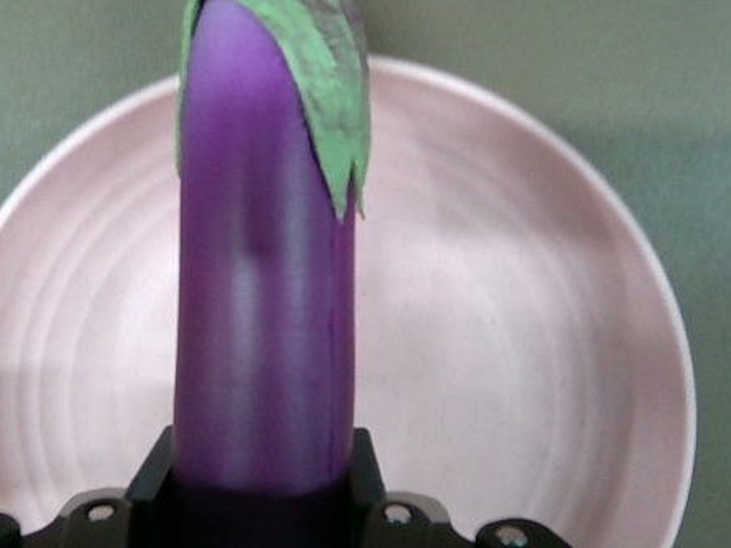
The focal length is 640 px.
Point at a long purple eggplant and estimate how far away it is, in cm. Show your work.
Pixel: (272, 105)
Endpoints: (181, 236), (353, 242)
Span in pixels = √((353 − 181)² + (242 − 236)²) = 172 px
Actual span ≈ 2.9 cm
Distance = focal length × actual span / span in pixels = 640 × 2.9 / 172 = 10.8 cm
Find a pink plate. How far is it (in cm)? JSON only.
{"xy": [526, 379], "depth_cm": 18.7}
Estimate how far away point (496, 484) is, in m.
0.190
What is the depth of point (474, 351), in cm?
18.8
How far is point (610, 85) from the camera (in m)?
0.186
